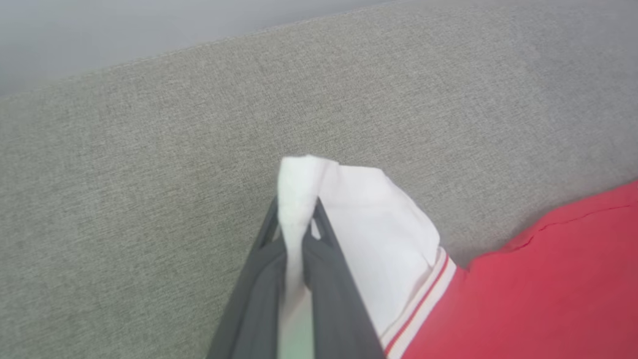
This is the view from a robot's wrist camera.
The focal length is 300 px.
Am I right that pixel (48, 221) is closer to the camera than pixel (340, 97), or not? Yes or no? yes
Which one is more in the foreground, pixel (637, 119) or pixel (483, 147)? pixel (483, 147)
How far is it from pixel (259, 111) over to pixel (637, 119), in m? 0.356 m
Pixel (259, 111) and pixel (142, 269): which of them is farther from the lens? pixel (259, 111)
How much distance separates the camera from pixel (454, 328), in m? 0.185 m
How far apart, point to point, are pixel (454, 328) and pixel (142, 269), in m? 0.186 m
